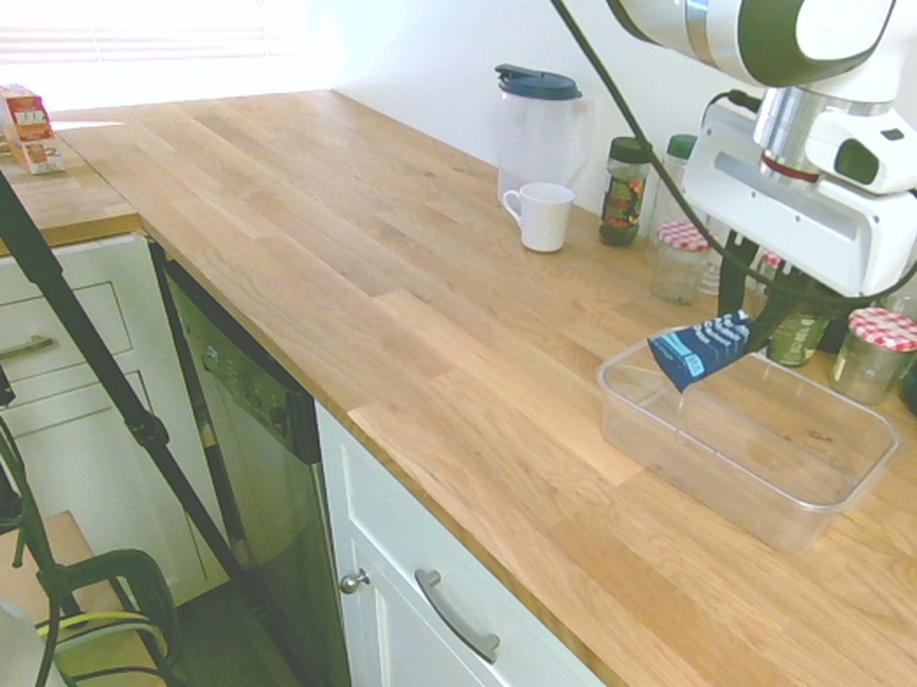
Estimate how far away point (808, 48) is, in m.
0.384
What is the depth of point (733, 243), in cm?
58.0
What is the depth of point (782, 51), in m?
0.383
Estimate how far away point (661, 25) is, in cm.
44.0
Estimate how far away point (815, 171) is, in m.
0.491
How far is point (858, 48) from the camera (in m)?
0.398
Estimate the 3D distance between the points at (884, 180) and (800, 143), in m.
0.064
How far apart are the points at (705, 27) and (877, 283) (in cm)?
21.1
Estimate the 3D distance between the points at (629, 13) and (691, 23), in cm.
7.1
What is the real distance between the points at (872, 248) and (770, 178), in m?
0.104
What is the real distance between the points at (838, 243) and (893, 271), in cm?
4.2
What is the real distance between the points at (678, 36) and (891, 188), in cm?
16.9
